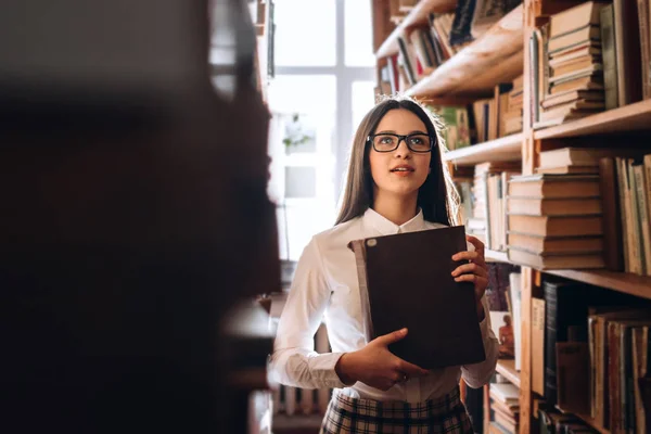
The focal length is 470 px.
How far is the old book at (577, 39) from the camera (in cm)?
127.4
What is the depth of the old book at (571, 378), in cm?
132.8
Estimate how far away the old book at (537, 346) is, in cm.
148.0
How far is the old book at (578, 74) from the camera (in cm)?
128.8
